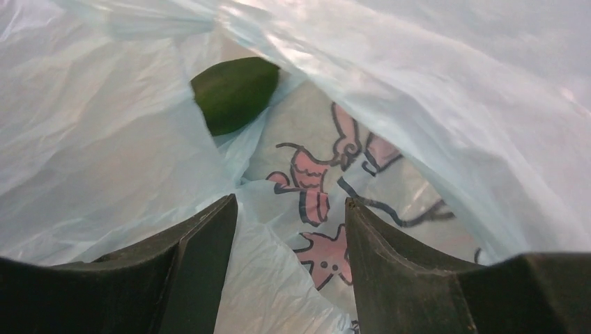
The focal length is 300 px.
> How far off is the surface at column 276, row 266 from the surface at column 118, row 131?
Approx. 19.6 centimeters.
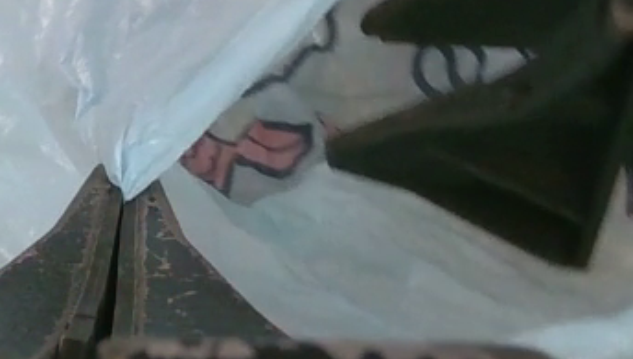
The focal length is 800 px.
> How far off is the surface at column 89, row 190 from the surface at column 545, row 221?
Approx. 15.1 centimeters.
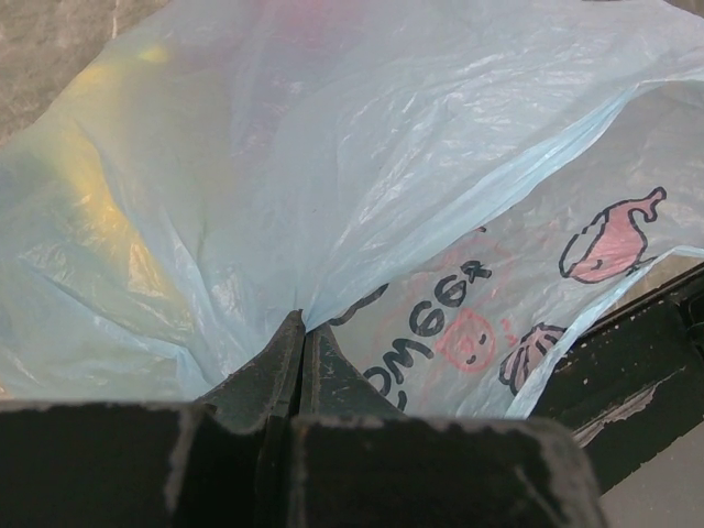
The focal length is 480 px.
> How far off is the surface at column 343, row 375 from the surface at column 655, row 271?
Approx. 45.8 centimeters.
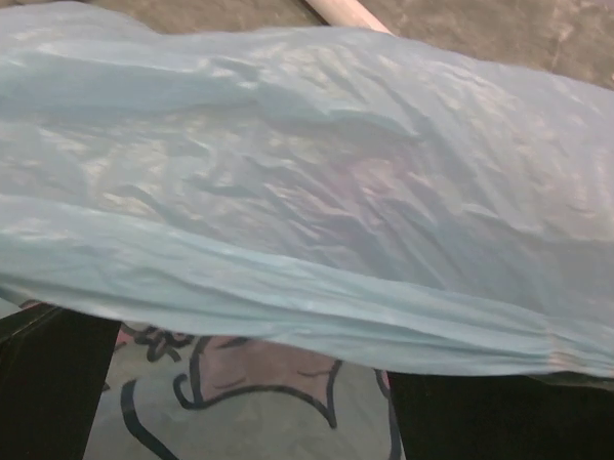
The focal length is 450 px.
> How far off is the surface at column 508, row 454 from the surface at column 129, row 430?
Approx. 17.9 centimeters.
